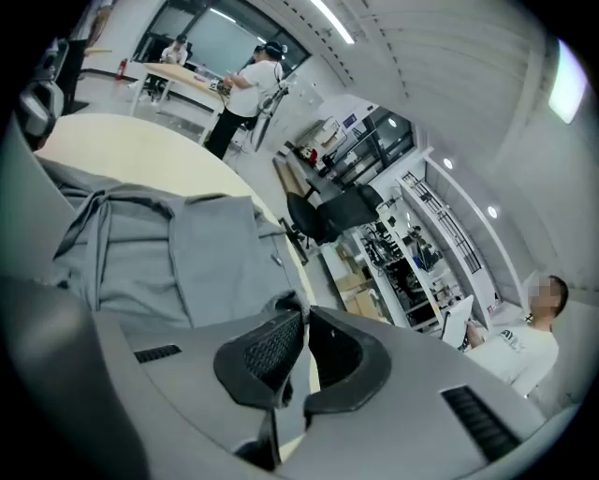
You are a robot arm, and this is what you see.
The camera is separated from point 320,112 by 279.9 cm.
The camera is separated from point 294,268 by 34.5 cm.
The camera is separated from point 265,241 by 32.1 cm.
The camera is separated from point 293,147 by 341.2 cm.
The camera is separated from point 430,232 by 145.1 cm.
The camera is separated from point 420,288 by 214.4 cm.
